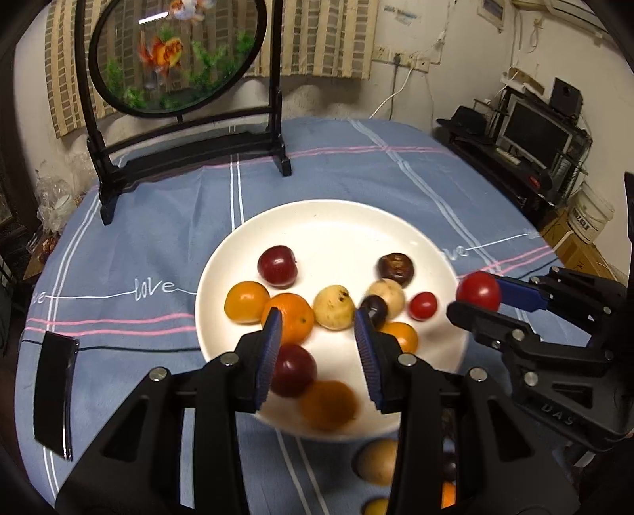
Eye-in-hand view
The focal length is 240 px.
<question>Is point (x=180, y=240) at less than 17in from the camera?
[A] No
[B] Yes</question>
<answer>[B] Yes</answer>
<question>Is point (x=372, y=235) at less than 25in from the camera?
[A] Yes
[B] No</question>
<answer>[A] Yes</answer>
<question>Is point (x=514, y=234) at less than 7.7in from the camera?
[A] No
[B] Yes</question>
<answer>[A] No</answer>
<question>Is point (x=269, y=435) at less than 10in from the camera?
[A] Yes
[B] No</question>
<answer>[A] Yes</answer>
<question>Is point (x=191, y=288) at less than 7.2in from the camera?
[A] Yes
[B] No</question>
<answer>[B] No</answer>
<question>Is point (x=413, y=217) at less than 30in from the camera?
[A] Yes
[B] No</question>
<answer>[A] Yes</answer>
